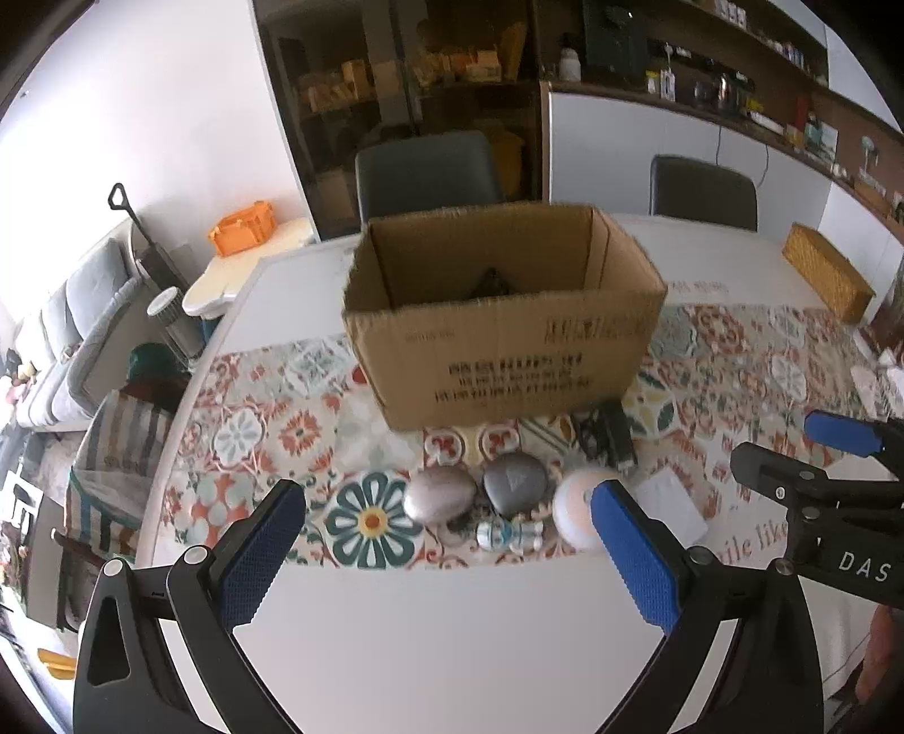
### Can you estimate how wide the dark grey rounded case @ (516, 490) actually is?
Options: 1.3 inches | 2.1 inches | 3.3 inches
2.1 inches

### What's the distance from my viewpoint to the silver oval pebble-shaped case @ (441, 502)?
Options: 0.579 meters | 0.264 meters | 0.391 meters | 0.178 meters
0.264 meters

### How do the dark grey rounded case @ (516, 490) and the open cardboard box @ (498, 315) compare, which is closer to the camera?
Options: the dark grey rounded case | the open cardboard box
the open cardboard box

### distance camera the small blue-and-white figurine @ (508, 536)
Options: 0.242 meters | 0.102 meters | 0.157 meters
0.242 meters

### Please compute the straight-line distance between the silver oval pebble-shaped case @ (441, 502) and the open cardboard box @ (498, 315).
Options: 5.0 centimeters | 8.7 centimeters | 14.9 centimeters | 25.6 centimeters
14.9 centimeters

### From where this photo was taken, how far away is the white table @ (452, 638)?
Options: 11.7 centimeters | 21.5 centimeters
21.5 centimeters

